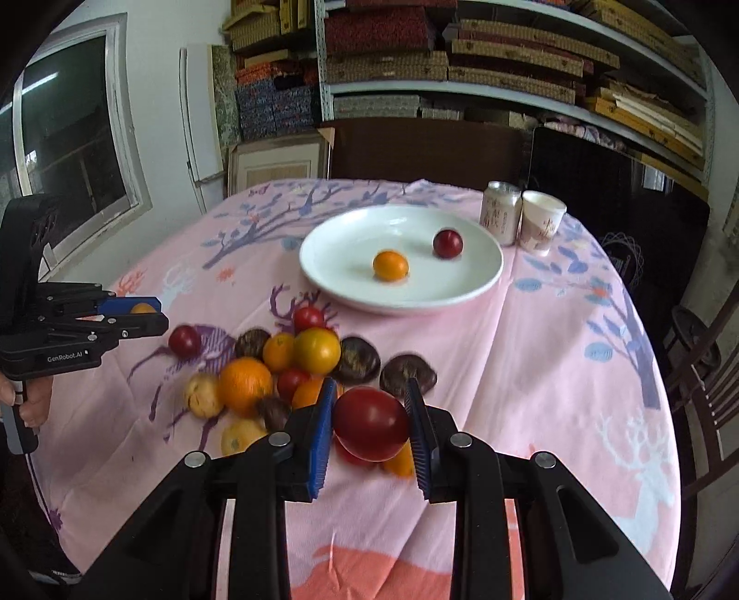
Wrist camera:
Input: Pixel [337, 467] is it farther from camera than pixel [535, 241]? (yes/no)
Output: no
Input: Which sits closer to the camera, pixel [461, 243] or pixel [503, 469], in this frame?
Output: pixel [503, 469]
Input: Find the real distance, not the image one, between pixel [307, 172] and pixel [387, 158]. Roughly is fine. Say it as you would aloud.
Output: thirty-eight centimetres
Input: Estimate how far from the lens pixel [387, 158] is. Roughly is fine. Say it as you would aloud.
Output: one hundred eleven centimetres
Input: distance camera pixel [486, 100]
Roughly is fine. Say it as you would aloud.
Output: ninety-two centimetres
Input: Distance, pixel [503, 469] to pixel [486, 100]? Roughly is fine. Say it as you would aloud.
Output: one hundred forty centimetres
